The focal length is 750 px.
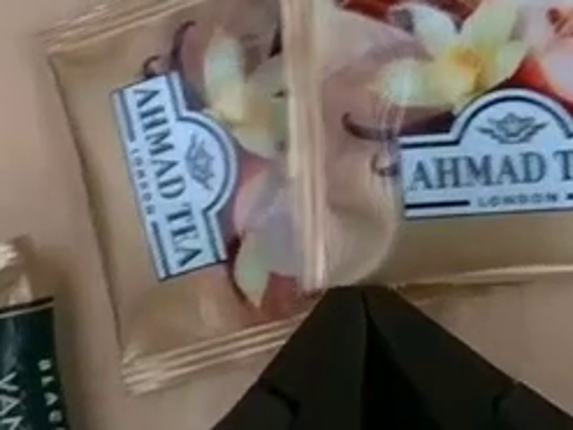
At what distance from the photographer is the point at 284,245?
119 mm

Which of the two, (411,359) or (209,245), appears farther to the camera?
(209,245)

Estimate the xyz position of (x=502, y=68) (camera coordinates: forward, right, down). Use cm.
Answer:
(10.8, 3.1, -2.1)

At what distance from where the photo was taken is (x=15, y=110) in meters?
0.14

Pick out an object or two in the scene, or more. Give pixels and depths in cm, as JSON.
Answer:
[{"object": "beige sachets", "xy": [495, 33], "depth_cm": 10.8}]

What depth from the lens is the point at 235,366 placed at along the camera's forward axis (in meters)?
0.12

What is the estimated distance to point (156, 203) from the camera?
127 millimetres

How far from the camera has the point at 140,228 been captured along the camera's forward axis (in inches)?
5.06

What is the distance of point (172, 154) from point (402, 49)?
0.136 ft

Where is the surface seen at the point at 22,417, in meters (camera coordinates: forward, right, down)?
(0.127, -0.044, 0.033)

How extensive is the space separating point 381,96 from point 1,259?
72 mm

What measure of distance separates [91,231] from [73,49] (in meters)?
0.03

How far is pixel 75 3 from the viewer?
0.14 meters

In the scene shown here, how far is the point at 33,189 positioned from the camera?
13.5 centimetres

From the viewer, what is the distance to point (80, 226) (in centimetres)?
13.2

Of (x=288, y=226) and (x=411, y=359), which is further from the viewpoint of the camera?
(x=288, y=226)
